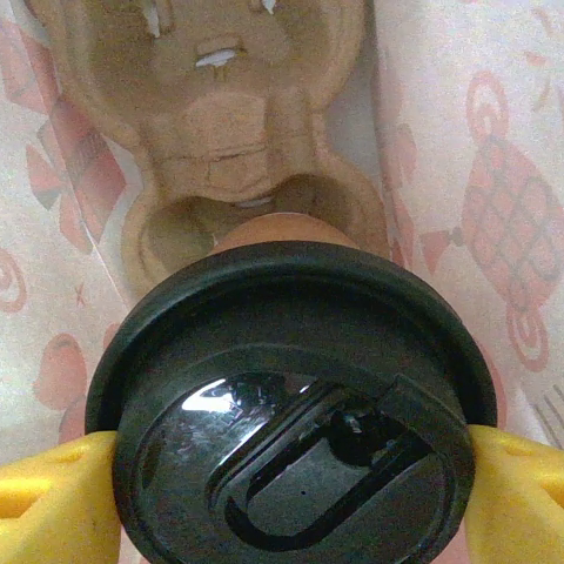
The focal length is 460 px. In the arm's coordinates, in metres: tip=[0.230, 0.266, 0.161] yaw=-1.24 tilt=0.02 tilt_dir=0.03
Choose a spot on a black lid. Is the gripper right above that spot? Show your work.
Black lid: pixel (293, 388)
Spot straight below the gripper: (291, 456)
Offset right in the image ≈ 0.001 m
Offset up in the image ≈ 0.024 m
Image right, in the arm's axes = (cos(yaw), sin(yaw)) = (cos(-1.24), sin(-1.24)) = (0.325, -0.946)
Image up, in the arm's axes = (-sin(yaw), cos(yaw)) = (0.946, 0.325)
Move = offset right × image right + offset up × image up = 0.001 × (0.325, -0.946) + 0.024 × (0.946, 0.325) = (0.023, 0.007) m
Goal = tip + move = (0.230, 0.266) + (0.023, 0.007) = (0.253, 0.273) m
Length of the move = √(0.023² + 0.007²) = 0.024 m
Lined up (within 0.02 m)? 0.024 ≥ 0.02, so no
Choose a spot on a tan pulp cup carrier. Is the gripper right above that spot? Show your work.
Tan pulp cup carrier: pixel (226, 140)
Spot straight below the gripper: (291, 456)
Offset right in the image ≈ -0.021 m
Offset up in the image ≈ 0.049 m
Image right, in the arm's axes = (cos(yaw), sin(yaw)) = (cos(-1.24), sin(-1.24)) = (0.325, -0.946)
Image up, in the arm's axes = (-sin(yaw), cos(yaw)) = (0.946, 0.325)
Move = offset right × image right + offset up × image up = -0.021 × (0.325, -0.946) + 0.049 × (0.946, 0.325) = (0.040, 0.036) m
Goal = tip + move = (0.230, 0.266) + (0.040, 0.036) = (0.270, 0.302) m
Length of the move = √(0.040² + 0.036²) = 0.054 m
Lined up (within 0.02 m)? 0.054 ≥ 0.02, so no
